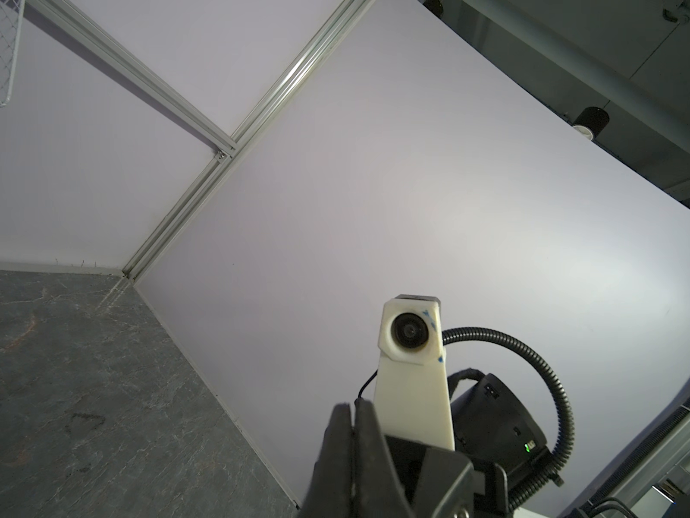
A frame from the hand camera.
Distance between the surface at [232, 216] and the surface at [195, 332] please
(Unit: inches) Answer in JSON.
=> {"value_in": 11}
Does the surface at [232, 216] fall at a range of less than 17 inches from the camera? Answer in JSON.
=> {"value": false}
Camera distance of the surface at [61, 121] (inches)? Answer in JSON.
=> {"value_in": 18}
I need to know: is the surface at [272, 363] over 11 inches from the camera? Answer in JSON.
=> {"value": true}
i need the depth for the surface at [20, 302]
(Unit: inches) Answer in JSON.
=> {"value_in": 19}
